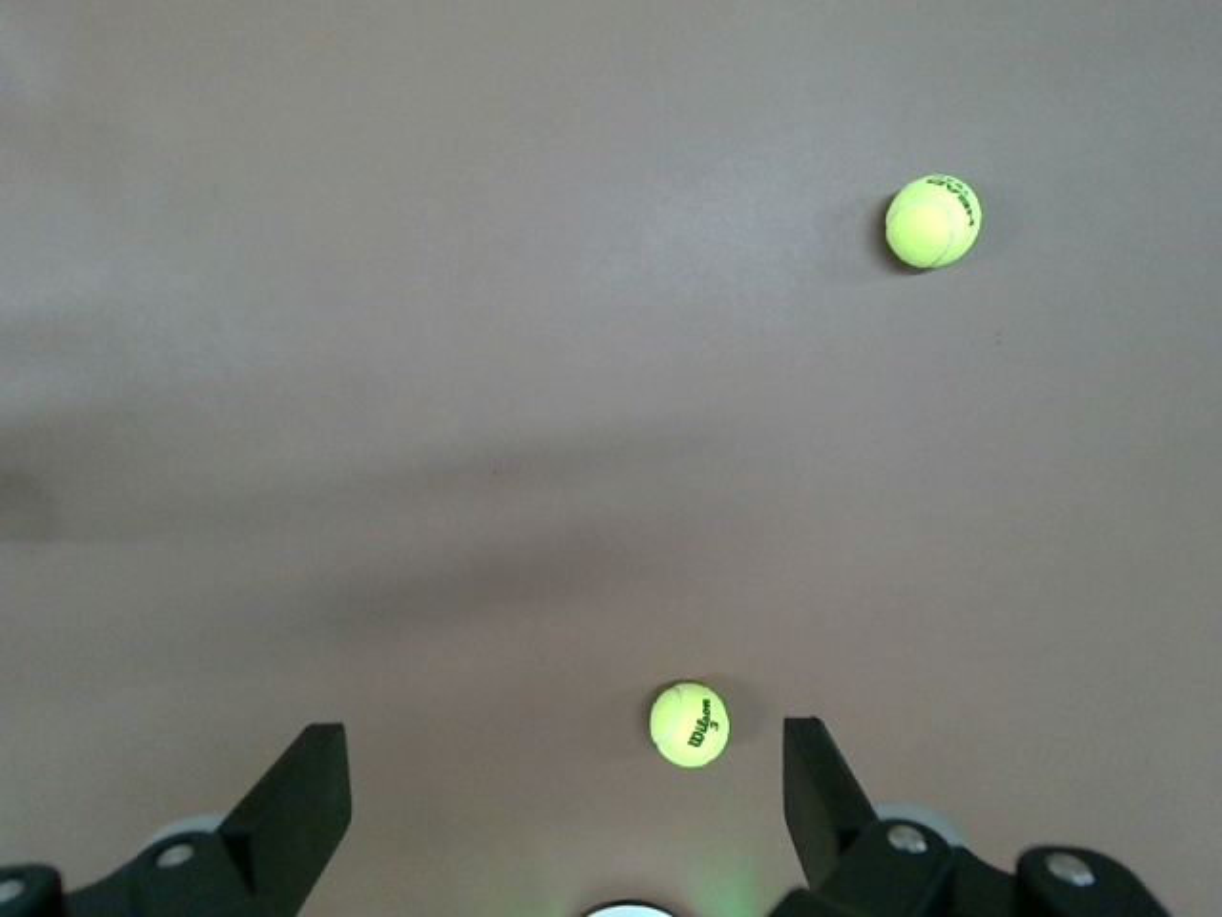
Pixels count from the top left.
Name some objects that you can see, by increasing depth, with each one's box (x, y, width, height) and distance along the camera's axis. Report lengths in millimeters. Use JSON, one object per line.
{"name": "yellow tennis ball", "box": [886, 174, 95, 95], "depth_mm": 533}
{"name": "yellow tennis ball", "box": [649, 682, 80, 86], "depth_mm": 619}

